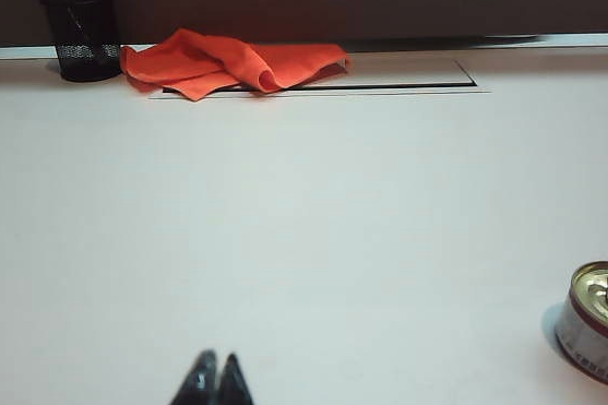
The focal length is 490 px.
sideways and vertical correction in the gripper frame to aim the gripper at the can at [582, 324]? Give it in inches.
Right 6.5 in and down 4.2 in.
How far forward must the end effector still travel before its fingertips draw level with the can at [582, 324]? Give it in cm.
About 11.9 cm.
